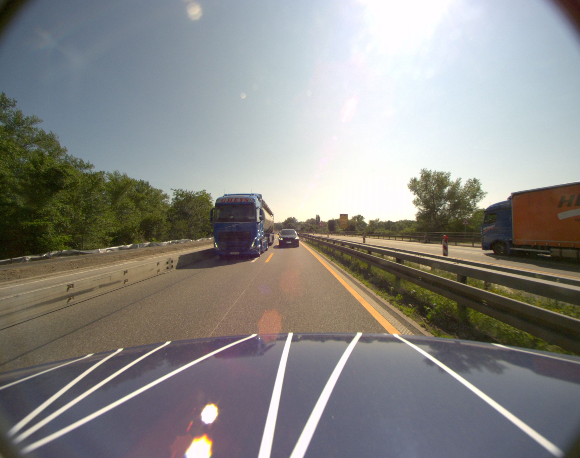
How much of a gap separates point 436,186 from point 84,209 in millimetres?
43975

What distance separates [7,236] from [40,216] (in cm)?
166

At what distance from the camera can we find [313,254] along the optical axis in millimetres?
14072

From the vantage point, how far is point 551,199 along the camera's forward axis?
35.0 ft

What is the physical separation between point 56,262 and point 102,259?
1.86m

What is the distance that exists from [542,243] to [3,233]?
29792 millimetres

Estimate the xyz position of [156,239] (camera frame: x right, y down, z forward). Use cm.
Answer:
(-1673, 100, 2536)

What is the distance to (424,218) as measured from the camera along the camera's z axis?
3418 centimetres

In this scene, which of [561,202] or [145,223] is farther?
[145,223]

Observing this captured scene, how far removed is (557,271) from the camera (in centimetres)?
934

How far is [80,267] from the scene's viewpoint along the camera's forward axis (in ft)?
32.0

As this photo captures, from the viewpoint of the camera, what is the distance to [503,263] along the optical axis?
37.4 feet

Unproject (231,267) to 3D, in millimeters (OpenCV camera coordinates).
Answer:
(-2797, 1687, 9539)

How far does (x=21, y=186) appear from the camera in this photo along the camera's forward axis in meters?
13.0

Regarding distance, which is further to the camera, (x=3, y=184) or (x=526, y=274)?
(x=3, y=184)

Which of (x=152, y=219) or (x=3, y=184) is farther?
(x=152, y=219)

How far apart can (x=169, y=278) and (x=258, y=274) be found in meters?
3.28

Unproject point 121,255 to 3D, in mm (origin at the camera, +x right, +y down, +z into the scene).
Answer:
(-11193, 1603, 13464)

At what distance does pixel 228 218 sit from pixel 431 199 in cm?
3441

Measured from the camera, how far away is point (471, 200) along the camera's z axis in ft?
94.1

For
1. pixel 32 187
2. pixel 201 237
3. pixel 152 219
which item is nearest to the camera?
pixel 32 187

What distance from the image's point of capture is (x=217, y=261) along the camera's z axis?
11.4 metres

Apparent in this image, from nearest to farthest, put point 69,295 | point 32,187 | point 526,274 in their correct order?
point 69,295 < point 526,274 < point 32,187
